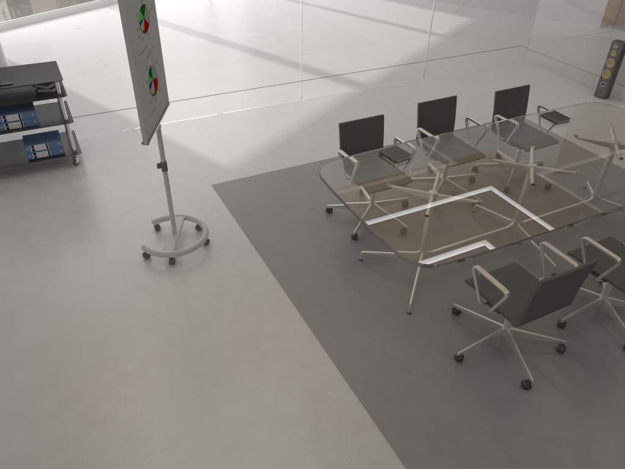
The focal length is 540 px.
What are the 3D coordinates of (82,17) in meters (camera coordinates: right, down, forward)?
(-2.19, -2.07, 5.16)

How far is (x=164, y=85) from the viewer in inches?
150

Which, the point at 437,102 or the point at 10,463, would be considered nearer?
the point at 10,463

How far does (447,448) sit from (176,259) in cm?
236

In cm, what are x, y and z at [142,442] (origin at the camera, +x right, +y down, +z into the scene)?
(-90, 111, 288)

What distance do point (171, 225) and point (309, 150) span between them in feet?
6.48

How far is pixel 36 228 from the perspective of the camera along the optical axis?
4.43 m

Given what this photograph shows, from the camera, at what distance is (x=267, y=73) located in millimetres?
6346

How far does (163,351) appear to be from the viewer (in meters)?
3.39

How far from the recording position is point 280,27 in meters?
6.12

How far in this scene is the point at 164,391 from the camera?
315cm

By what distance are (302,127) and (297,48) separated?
101 centimetres

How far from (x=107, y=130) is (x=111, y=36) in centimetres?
100

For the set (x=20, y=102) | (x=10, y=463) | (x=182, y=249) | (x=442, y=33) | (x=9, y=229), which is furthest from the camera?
(x=442, y=33)

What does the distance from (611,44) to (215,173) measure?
5.15m

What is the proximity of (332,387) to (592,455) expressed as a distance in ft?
4.70

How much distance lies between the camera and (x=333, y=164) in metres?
3.90

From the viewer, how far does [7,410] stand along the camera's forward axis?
3021mm

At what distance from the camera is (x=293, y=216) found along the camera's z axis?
15.2 feet

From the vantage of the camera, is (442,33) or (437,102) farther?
(442,33)

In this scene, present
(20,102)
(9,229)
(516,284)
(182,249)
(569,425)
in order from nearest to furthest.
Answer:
1. (569,425)
2. (516,284)
3. (182,249)
4. (9,229)
5. (20,102)

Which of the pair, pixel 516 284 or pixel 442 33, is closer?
pixel 516 284

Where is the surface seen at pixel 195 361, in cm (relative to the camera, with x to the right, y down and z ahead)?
(-72, 78, 333)
